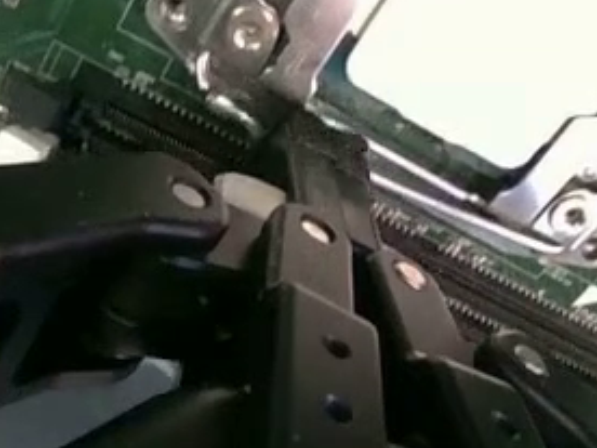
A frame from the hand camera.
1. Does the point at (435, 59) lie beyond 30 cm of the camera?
no
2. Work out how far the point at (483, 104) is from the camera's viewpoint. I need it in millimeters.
About 150 mm.
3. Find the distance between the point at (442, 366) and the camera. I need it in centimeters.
Estimated at 10.5 cm.
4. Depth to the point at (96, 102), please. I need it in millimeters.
About 147 mm.
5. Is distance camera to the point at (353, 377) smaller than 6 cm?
no
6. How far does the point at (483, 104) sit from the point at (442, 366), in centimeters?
Looks like 6.0 cm.
